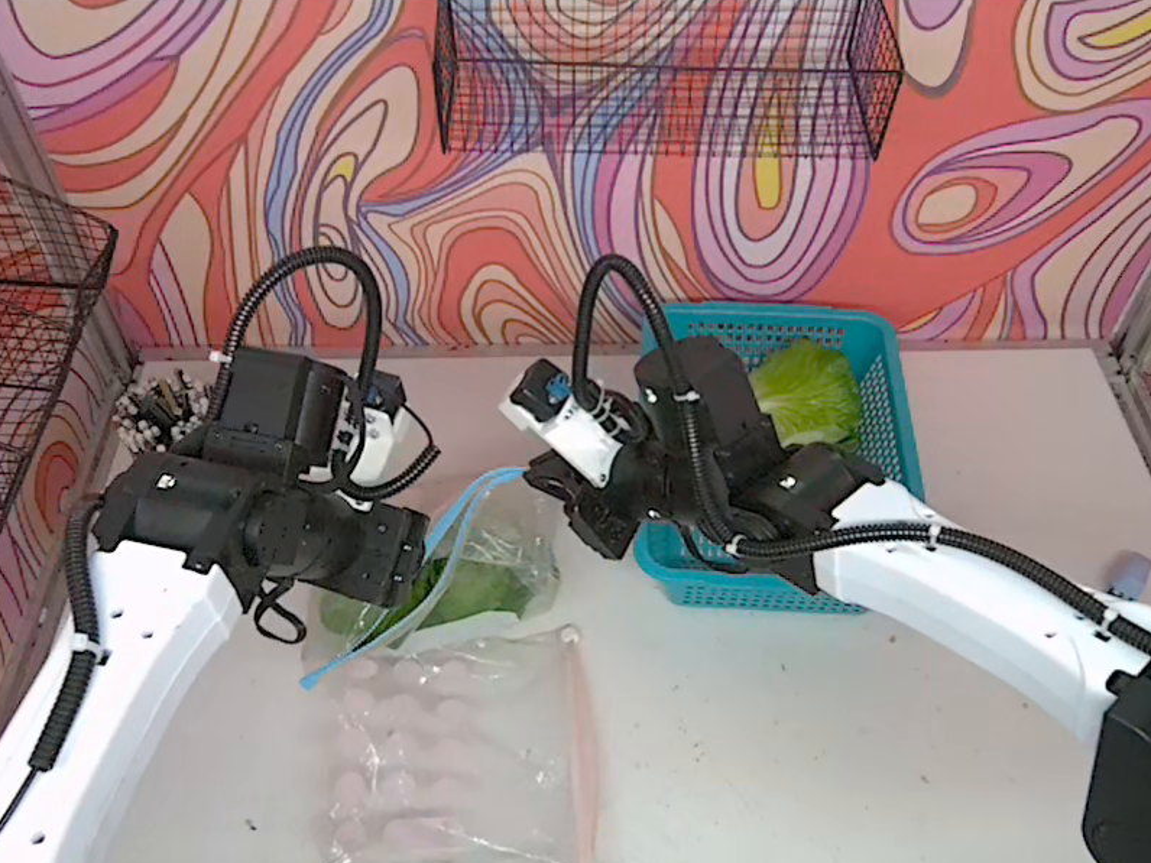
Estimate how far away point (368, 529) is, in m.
0.69
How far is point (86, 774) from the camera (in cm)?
43.6
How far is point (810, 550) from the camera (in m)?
0.60
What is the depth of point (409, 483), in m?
0.66
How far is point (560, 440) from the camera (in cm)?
72.7
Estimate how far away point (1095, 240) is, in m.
1.16
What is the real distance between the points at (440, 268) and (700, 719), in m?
0.57
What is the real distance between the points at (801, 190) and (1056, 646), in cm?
71.1
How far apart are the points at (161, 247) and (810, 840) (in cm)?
88.9
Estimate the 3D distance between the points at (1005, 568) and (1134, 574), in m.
0.55
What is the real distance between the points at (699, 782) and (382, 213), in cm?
65.8
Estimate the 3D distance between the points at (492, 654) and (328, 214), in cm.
49.6
